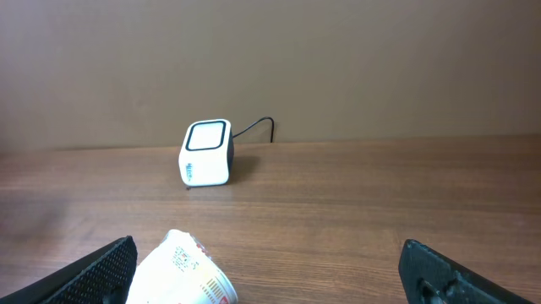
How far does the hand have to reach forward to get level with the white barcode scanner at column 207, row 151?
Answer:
Around 0.372 meters to go.
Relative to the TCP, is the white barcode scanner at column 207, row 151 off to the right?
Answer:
no
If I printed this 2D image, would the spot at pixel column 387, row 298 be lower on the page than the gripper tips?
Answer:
Yes.
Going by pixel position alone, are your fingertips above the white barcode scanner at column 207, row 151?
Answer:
No.
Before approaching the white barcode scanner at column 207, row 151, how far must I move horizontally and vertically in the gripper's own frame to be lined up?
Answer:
Move the gripper 0.110 meters to the left and 0.133 meters down.
